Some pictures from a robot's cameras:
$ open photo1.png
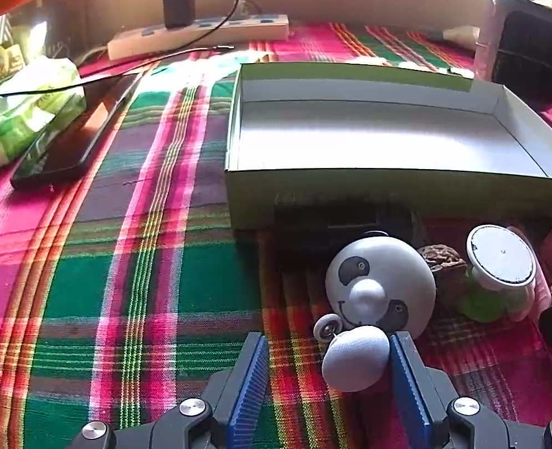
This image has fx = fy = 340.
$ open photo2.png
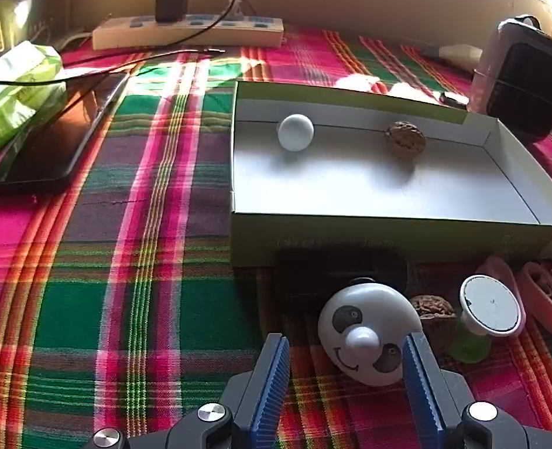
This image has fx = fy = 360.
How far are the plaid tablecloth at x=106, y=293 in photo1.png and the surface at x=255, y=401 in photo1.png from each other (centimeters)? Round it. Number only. 9
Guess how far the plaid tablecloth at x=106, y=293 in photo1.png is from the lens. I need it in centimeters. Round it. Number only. 15
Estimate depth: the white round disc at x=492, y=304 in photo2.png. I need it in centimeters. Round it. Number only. 14
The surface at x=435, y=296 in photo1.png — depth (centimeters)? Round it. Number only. 12
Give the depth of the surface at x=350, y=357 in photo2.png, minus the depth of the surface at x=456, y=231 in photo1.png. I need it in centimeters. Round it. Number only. -3
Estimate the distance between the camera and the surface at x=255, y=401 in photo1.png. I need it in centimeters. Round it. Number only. 9
